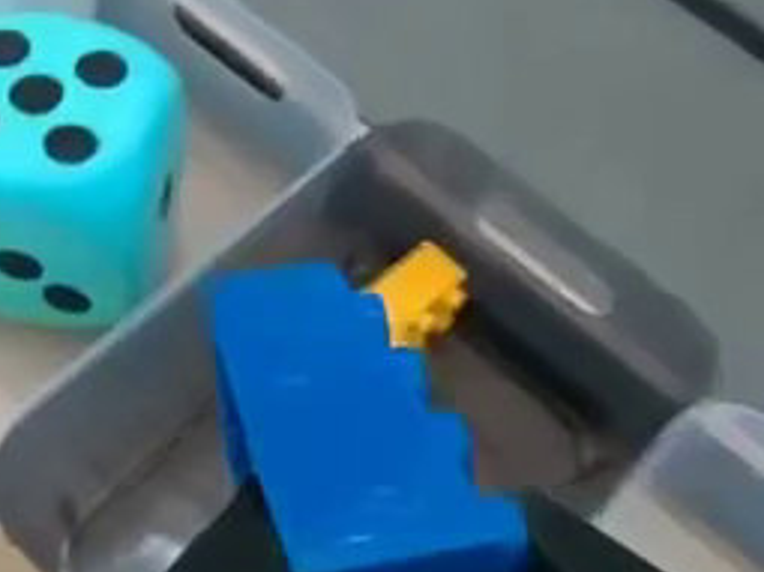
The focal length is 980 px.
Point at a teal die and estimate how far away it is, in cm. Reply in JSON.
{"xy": [43, 130], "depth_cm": 30.0}
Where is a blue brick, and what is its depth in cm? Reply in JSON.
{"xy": [402, 543], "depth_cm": 8.5}
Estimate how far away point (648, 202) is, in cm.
155.3
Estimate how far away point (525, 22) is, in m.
1.71
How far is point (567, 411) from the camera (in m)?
0.38
